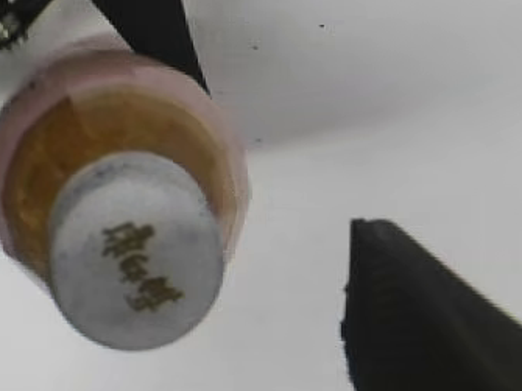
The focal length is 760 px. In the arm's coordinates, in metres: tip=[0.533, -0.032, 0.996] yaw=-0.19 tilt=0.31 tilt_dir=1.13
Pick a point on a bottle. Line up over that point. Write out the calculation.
Bottle: pixel (116, 181)
Spot straight below the gripper: (169, 281)
Error right in the image ≈ -0.008 m
Error up in the image ≈ 0.018 m
Image right, in the arm's axes = (cos(yaw), sin(yaw)) = (cos(-0.19), sin(-0.19)) = (0.982, -0.189)
Image up, in the arm's axes = (-sin(yaw), cos(yaw)) = (0.189, 0.982)
Move = error right * image right + error up * image up = -0.008 * (0.982, -0.189) + 0.018 * (0.189, 0.982) = (-0.004, 0.019) m
New position = tip + move = (0.533, -0.032) + (-0.004, 0.019) = (0.529, -0.013) m
Length of the move = sqrt((-0.004)^2 + 0.019^2) = 0.019 m
Lined up already (within 0.02 m)? 0.019 < 0.02, so yes
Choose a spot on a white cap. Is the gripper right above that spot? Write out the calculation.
White cap: pixel (136, 262)
Spot straight below the gripper: (169, 281)
Error right in the image ≈ -0.005 m
Error up in the image ≈ 0.005 m
Image right, in the arm's axes = (cos(yaw), sin(yaw)) = (cos(-0.19), sin(-0.19)) = (0.982, -0.189)
Image up, in the arm's axes = (-sin(yaw), cos(yaw)) = (0.189, 0.982)
Move = error right * image right + error up * image up = -0.005 * (0.982, -0.189) + 0.005 * (0.189, 0.982) = (-0.004, 0.006) m
New position = tip + move = (0.533, -0.032) + (-0.004, 0.006) = (0.529, -0.026) m
Length of the move = sqrt((-0.004)^2 + 0.006^2) = 0.007 m
Lined up (within 0.02 m)? 0.007 < 0.02, so yes
